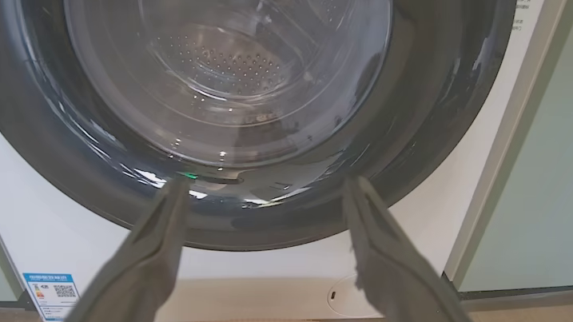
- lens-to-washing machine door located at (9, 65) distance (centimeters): 34.4
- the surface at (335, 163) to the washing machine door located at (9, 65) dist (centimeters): 32.5
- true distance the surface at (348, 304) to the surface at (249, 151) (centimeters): 31.4
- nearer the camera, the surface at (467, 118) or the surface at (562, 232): surface at (467, 118)
